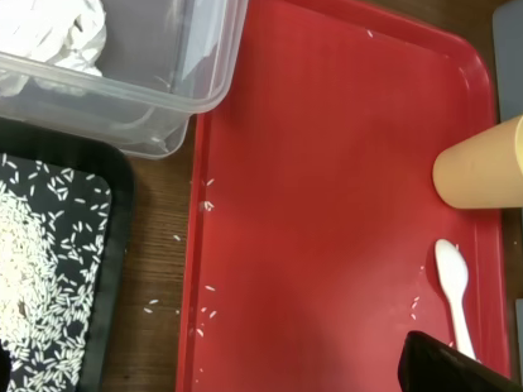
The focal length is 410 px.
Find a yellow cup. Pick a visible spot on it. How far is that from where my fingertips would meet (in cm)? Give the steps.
Where the fingertips would meet: pixel (199, 352), depth ≈ 9.5 cm
Yellow cup: pixel (513, 167), depth ≈ 29.0 cm
Ahead = object depth - fingertip depth = 29.0 - 9.5 = 19.5 cm
Right of the fingertips ≈ 22.3 cm
Down from the fingertips ≈ -6.2 cm
Straight-line distance = sqrt(ahead^2 + right^2 + down^2) = sqrt(19.5^2 + 22.3^2 + (-6.2)^2) = 30.3 cm
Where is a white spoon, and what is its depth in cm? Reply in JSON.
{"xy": [451, 267], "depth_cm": 35.6}
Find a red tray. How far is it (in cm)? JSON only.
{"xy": [361, 87], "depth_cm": 36.3}
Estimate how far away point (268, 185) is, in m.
0.318
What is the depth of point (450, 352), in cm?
7.9
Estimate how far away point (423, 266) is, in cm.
35.5
